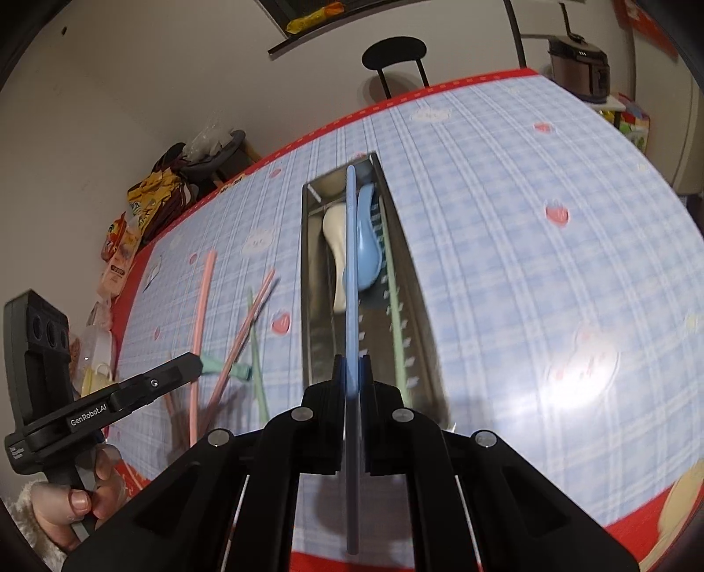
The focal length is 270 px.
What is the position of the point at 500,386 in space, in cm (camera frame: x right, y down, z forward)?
(10.4, 6.4, 15.8)

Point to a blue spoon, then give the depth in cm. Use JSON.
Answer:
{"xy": [368, 247], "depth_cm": 23.5}

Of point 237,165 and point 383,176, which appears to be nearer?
point 383,176

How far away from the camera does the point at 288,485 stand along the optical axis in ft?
0.168

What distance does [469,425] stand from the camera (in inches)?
6.14

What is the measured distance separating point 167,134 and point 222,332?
1334 mm

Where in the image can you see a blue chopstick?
[351,264]

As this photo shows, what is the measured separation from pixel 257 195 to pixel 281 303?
0.837 ft

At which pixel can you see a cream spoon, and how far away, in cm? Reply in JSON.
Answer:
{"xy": [337, 247], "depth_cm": 27.0}

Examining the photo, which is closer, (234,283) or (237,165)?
(234,283)

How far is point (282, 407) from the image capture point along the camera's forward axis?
22.7cm

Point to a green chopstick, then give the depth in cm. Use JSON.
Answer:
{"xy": [398, 335], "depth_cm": 20.7}

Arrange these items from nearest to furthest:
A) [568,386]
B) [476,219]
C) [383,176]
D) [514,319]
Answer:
[568,386], [514,319], [476,219], [383,176]

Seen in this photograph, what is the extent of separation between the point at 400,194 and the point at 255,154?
1.117 metres

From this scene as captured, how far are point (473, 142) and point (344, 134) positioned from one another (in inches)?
9.03

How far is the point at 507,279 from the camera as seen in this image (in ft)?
0.618

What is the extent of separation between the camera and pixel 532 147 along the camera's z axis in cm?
22.8

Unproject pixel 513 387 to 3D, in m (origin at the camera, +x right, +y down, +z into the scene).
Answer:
(0.112, 0.065, 0.153)

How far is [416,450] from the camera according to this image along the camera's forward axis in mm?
63

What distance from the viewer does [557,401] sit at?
0.133 meters

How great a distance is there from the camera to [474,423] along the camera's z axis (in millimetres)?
155
